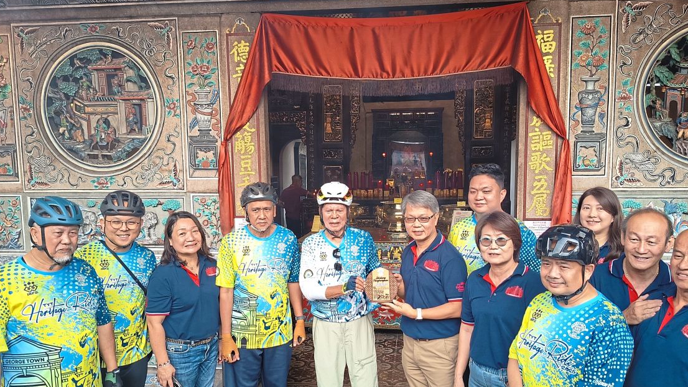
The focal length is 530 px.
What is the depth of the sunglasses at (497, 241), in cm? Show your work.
Opposite edges: (479, 239), (510, 239)
Actual span ~ 14.1 cm
Span in pixels = 510 - 479 = 31 px
Distance = focal length * actual span / span in pixels = 530 * 14.1 / 31 = 241.1 cm
